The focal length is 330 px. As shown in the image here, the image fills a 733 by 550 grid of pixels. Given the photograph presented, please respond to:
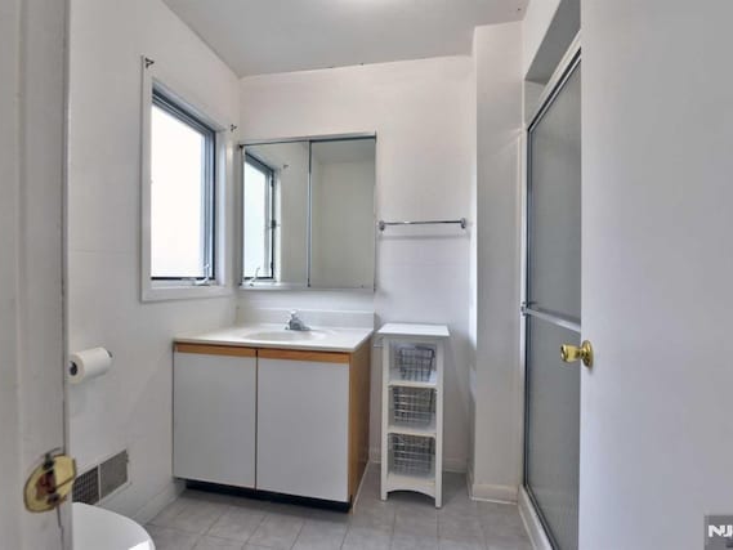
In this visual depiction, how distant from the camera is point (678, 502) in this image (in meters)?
0.49

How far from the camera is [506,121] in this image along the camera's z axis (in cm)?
168

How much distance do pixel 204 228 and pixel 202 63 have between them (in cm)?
93

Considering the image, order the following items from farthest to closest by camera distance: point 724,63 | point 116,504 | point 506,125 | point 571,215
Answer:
point 506,125
point 116,504
point 571,215
point 724,63

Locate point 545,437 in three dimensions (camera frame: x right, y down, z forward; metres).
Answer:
(0.75, 0.68, 1.36)

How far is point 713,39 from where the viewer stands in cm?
44

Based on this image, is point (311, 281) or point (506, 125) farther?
point (311, 281)

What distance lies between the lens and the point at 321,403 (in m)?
1.54

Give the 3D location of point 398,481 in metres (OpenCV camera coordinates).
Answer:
(0.17, 1.08, 1.72)

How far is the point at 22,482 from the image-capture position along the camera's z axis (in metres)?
0.29

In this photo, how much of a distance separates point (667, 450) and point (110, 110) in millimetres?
1998

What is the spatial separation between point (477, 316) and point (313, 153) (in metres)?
1.43

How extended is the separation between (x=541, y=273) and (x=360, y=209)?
1.13 metres

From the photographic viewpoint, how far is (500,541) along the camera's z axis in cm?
144

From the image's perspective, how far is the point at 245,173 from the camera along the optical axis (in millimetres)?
2230

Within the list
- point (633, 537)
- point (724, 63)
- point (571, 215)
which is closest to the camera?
point (724, 63)

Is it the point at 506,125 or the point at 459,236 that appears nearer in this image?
the point at 506,125

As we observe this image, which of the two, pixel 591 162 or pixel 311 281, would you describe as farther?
pixel 311 281

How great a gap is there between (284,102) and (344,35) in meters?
0.59

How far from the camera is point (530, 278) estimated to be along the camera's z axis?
5.18 feet

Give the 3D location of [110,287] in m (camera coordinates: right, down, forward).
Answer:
(-1.05, 0.05, 1.37)

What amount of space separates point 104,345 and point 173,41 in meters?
1.50

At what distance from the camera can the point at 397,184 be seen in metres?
2.06
